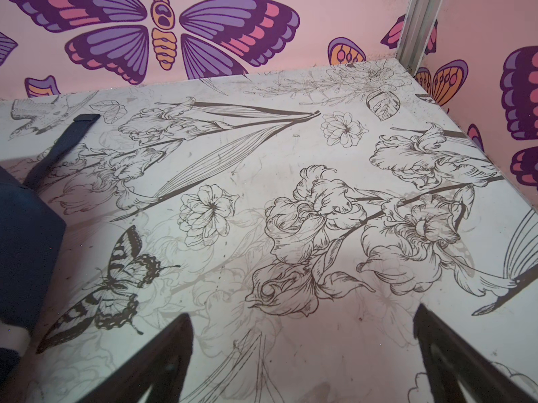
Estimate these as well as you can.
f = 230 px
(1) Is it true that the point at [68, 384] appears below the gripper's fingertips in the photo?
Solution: Yes.
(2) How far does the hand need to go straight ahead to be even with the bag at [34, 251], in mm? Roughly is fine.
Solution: Around 67 millimetres to go.
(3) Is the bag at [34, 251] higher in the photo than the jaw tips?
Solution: Yes.
